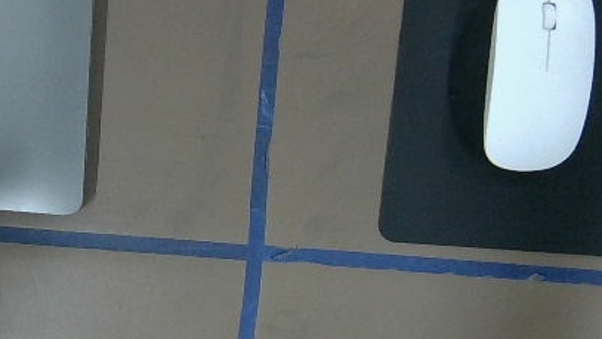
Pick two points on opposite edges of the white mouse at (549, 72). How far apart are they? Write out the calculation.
Actual size ≈ 6.1 cm
Edges: (488, 67), (593, 76)
Apparent size = √((593 − 488)² + (76 − 67)²) = 105 px
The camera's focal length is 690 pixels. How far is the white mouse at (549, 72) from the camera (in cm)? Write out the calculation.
Depth = focal length × actual size ÷ apparent size = 690 × 6.1 ÷ 105 = 40.1 cm
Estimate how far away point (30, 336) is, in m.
0.43
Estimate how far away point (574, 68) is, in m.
0.39
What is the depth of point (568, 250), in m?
0.43
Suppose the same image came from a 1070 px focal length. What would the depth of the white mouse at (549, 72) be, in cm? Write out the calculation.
Depth = focal length × actual size ÷ apparent size = 1070 × 6.1 ÷ 105 = 62.2 cm
